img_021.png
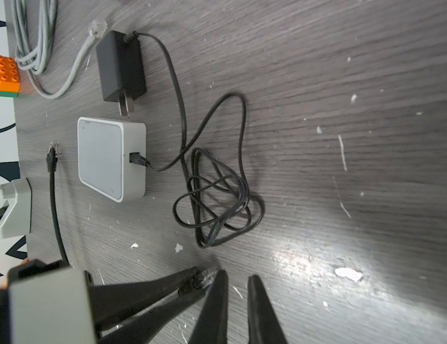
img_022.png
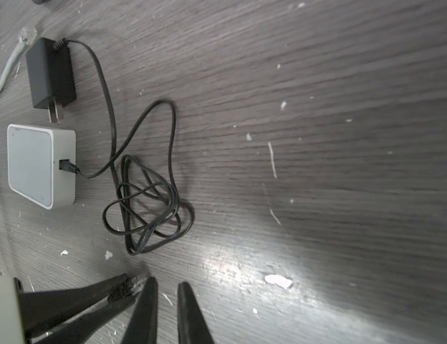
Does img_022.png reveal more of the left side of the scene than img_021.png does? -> No
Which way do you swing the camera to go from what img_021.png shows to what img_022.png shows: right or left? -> Right
